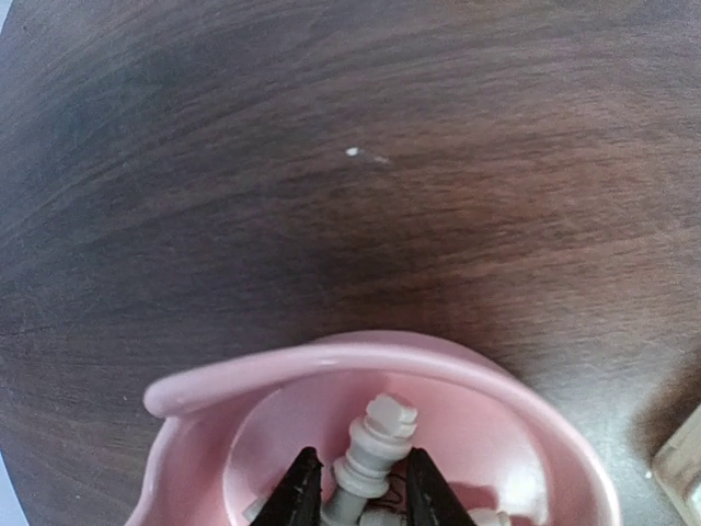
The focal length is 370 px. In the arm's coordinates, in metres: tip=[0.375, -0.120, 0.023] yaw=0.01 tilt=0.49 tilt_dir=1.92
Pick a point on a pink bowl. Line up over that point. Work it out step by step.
Pink bowl: at (242, 415)
Spot straight below the gripper: (364, 465)
Offset right in the image ≈ -0.036 m
Offset up in the image ≈ 0.011 m
Image right, in the arm's axes = (cos(yaw), sin(yaw)) = (cos(0.01), sin(0.01)) = (1.000, 0.010)
Image up, in the arm's axes = (-sin(yaw), cos(yaw)) = (-0.010, 1.000)
Move = offset right × image right + offset up × image up = -0.036 × (1.000, 0.010) + 0.011 × (-0.010, 1.000) = (-0.036, 0.011) m
Target = tip + move = (0.375, -0.120) + (-0.036, 0.011) = (0.339, -0.109) m
Length of the move = √((-0.036)² + 0.011²) = 0.038 m
Lined up to begin with (within 0.02 m)? 0.038 ≥ 0.02, so no
